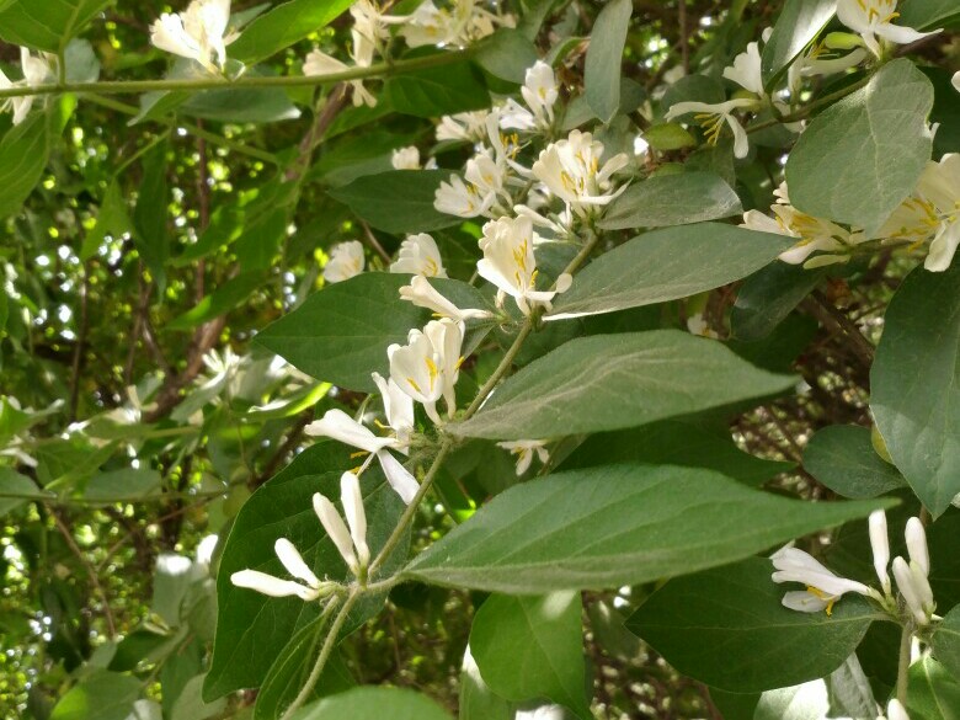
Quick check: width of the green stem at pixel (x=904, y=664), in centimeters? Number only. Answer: 0.2
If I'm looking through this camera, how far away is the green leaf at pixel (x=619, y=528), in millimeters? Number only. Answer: 193
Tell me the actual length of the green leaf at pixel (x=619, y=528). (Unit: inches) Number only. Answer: 2.6
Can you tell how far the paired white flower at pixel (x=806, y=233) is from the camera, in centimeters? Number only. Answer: 26.7
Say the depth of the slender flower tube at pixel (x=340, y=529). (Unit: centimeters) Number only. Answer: 23.6
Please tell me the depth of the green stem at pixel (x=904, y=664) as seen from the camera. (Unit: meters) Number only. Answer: 0.244
